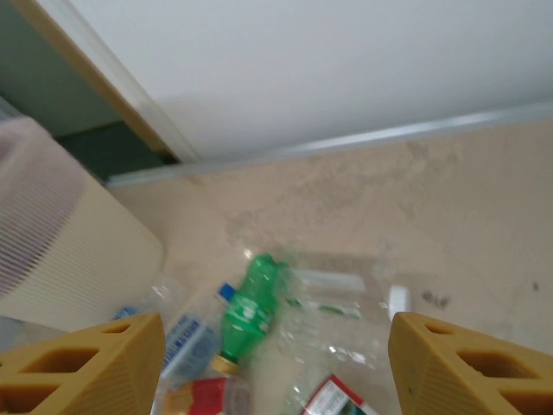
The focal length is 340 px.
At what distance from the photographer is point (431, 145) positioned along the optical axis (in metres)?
0.530

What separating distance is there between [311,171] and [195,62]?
0.302m

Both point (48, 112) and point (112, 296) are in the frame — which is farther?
point (48, 112)

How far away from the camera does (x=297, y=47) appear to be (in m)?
0.570

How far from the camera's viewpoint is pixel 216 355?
46.5 cm

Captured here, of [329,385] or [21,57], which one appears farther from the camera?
[21,57]

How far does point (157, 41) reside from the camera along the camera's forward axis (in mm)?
620

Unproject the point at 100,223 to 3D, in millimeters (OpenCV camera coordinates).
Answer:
(-263, 27, 513)

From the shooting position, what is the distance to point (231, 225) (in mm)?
617

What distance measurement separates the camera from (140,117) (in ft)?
2.609

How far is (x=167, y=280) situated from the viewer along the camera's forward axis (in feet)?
1.963

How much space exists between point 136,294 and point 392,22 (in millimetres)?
585

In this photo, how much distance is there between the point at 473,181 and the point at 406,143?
0.126 meters

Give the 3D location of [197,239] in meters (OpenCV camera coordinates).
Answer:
(-0.143, 0.064, 0.630)

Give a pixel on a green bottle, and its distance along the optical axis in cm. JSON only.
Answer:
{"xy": [249, 307], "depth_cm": 43.1}

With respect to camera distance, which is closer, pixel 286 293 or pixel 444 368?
pixel 444 368

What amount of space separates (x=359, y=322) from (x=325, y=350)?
5.4 cm

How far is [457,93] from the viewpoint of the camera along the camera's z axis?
1.868 feet
